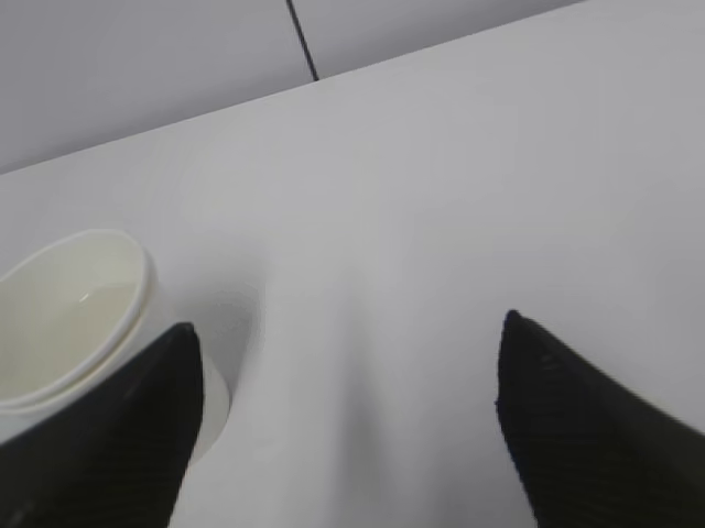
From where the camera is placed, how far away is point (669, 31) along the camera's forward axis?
345mm

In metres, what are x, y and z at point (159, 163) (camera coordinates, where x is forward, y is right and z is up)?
(0.418, -0.151, 0.062)

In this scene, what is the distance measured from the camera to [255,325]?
28.0cm

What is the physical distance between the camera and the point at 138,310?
18.5 centimetres

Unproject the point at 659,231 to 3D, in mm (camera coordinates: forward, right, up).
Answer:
(247, 138, 6)

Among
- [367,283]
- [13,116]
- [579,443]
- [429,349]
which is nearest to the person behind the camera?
[579,443]

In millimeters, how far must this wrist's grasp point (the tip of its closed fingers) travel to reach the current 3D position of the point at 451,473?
109

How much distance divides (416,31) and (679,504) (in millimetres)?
411

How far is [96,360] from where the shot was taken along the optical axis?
0.557 ft

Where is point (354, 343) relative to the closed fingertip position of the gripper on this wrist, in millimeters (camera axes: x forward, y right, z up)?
(133, 1, -22)

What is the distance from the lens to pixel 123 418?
3.25 inches

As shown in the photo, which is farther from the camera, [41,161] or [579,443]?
[41,161]

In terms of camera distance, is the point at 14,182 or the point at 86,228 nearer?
the point at 86,228

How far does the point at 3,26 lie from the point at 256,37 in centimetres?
17.6

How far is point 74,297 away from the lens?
218 mm

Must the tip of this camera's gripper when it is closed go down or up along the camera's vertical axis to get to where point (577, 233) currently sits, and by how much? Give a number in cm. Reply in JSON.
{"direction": "up", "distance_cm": 3.0}

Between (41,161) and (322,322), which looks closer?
(322,322)

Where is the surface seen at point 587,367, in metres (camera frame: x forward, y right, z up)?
(0.097, 0.041, -0.022)

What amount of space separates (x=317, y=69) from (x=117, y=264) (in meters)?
0.269

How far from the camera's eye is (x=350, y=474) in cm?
21.4

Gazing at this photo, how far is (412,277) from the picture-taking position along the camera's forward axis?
271 mm

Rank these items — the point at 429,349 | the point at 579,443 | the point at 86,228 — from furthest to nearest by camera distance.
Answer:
the point at 86,228, the point at 429,349, the point at 579,443

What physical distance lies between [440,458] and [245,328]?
0.121 metres

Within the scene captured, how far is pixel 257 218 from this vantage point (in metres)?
0.338

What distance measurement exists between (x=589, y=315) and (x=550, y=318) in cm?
1.6

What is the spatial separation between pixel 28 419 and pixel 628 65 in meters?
0.356

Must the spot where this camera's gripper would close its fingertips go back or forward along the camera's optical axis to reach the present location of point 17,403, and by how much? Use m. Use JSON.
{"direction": "forward", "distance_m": 0.044}
